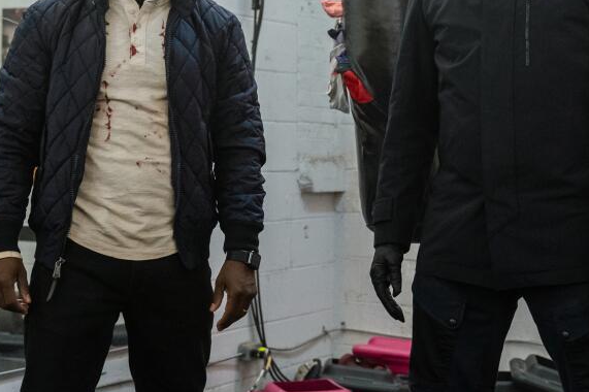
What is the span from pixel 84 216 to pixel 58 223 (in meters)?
0.06

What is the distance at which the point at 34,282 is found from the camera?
2402 millimetres

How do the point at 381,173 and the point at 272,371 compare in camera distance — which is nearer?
the point at 381,173

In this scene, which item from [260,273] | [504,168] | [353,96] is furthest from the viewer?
[260,273]

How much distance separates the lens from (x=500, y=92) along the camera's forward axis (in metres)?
2.21

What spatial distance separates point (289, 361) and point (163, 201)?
260cm

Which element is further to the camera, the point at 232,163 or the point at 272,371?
the point at 272,371

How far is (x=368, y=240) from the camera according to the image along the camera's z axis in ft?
16.8

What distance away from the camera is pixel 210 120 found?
8.36 feet

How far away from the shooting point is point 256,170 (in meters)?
2.56

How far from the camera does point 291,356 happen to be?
4920 millimetres

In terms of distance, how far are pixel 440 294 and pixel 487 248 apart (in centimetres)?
14

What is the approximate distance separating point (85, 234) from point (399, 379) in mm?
2611

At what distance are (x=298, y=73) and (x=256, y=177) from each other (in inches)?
92.7

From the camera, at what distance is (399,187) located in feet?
7.91

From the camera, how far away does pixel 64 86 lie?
2383 millimetres

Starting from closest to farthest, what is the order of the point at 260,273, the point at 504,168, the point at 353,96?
the point at 504,168 < the point at 353,96 < the point at 260,273

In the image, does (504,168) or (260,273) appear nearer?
(504,168)

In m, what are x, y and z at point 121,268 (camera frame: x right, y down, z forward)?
(-0.35, 0.15, 2.37)

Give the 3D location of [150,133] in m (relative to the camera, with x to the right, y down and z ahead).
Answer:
(-0.31, -0.13, 2.44)

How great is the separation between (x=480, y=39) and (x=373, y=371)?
2.69 m

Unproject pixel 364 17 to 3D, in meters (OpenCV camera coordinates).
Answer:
(0.20, -0.51, 3.24)

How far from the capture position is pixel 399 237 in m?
2.42
